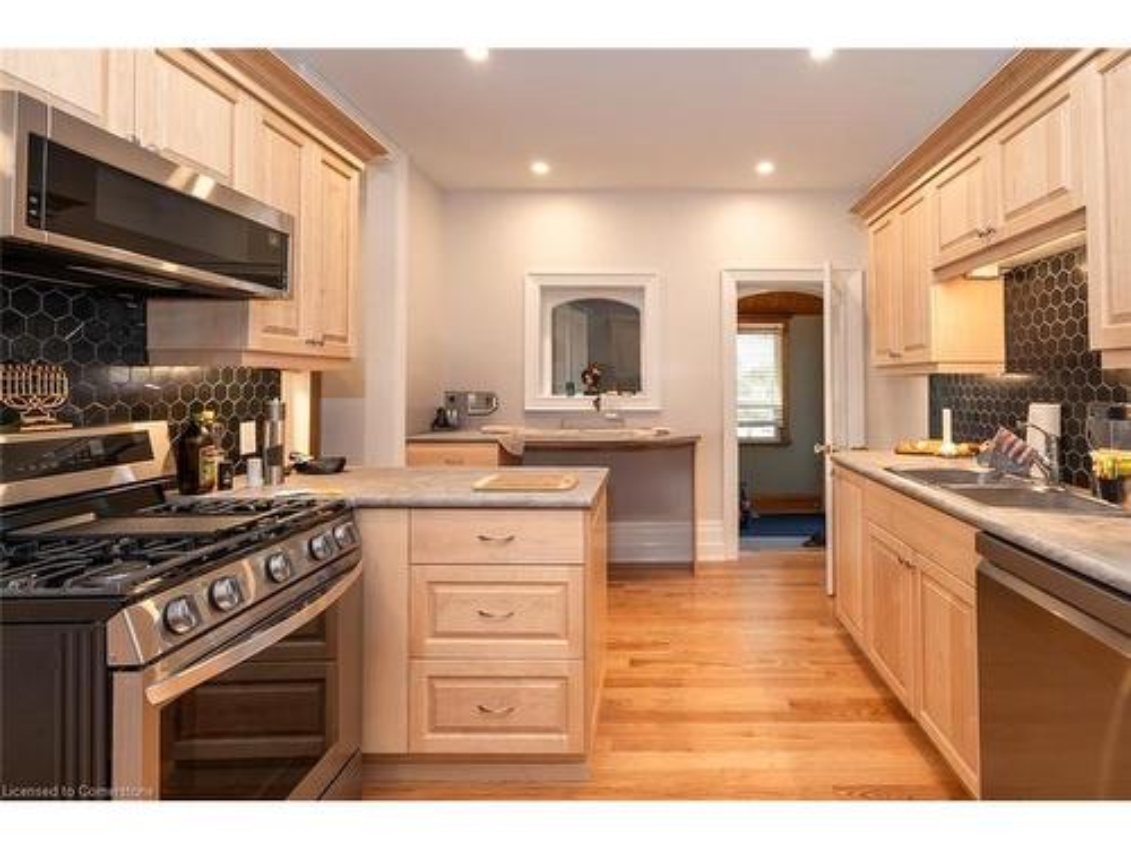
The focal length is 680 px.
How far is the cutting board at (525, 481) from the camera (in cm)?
228.9
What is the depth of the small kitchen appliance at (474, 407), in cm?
489.8
